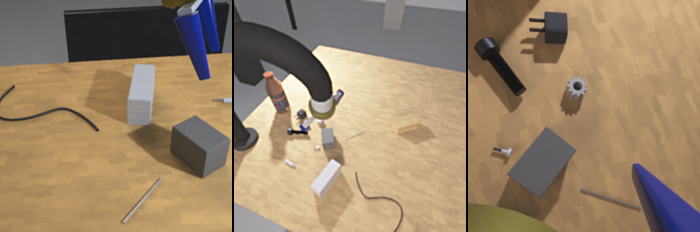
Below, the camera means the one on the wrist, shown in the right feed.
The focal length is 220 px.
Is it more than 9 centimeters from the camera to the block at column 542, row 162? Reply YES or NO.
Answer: YES
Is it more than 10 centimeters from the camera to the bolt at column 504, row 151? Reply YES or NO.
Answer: YES
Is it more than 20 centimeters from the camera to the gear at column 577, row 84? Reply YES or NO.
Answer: YES
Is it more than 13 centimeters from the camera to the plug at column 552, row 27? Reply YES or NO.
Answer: YES
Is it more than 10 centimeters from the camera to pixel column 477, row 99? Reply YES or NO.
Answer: YES
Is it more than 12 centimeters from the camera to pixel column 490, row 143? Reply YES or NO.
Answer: YES
